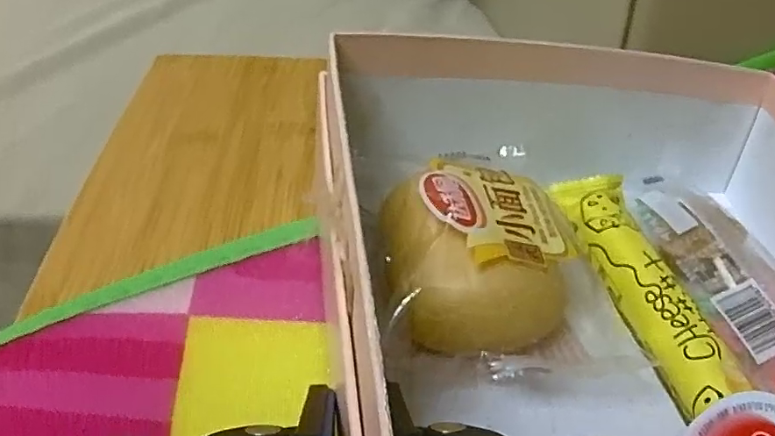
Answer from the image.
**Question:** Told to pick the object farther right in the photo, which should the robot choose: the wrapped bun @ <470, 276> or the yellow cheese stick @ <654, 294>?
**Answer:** the yellow cheese stick

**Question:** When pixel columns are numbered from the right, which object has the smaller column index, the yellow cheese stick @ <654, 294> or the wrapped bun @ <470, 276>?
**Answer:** the yellow cheese stick

